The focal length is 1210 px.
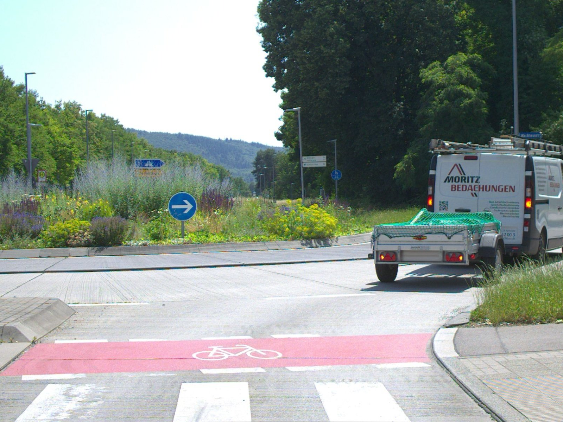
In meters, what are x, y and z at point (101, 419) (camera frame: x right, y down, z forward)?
(-1.17, 1.35, 7.87)

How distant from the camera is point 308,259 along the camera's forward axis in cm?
2169

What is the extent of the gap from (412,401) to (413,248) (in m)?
8.15

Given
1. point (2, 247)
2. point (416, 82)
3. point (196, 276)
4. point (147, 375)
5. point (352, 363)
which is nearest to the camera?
point (147, 375)

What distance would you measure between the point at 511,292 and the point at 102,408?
5.97 metres

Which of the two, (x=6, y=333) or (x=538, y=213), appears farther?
(x=538, y=213)

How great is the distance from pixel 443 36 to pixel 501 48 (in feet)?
37.0

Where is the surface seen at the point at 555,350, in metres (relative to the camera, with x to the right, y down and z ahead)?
(2.41, 1.22, 10.56)

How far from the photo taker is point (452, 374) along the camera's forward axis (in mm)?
9707

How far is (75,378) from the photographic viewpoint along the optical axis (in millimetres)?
9517

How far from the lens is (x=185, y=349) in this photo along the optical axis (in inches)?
439

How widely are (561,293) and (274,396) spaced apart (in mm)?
5287

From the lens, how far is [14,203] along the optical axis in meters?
26.7

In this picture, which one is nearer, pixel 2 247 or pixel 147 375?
pixel 147 375

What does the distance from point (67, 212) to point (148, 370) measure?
15.6 metres

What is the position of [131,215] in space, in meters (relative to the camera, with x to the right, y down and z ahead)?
(-3.00, 0.09, 24.10)

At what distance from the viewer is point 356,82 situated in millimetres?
68806

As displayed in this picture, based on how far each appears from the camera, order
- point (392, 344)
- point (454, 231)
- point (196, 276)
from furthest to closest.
point (196, 276) → point (454, 231) → point (392, 344)

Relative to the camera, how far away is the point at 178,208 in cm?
2520

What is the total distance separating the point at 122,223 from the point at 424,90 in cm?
5261

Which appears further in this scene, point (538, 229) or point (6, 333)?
point (538, 229)

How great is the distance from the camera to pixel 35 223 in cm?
2442

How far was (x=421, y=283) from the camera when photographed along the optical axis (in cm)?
1772
